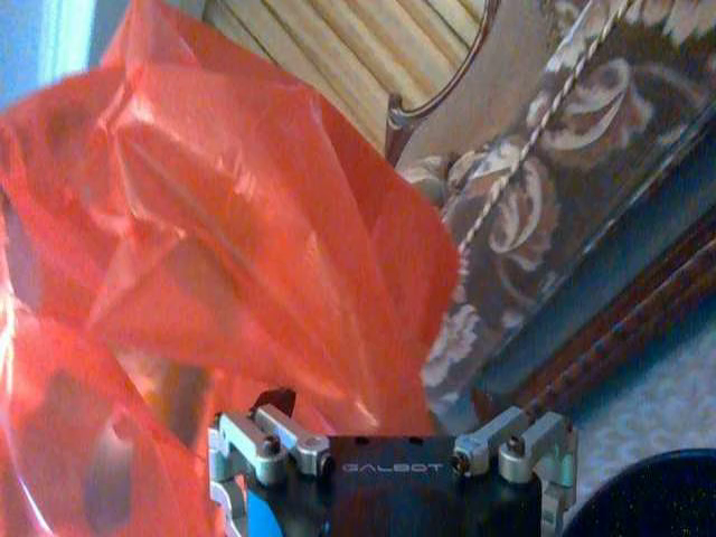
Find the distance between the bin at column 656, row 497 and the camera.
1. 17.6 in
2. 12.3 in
2. 12.3 in
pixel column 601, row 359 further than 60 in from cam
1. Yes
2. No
2. No
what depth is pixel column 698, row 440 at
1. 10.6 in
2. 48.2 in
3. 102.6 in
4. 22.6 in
4. 22.6 in
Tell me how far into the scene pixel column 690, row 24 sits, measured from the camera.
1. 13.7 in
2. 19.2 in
2. 19.2 in
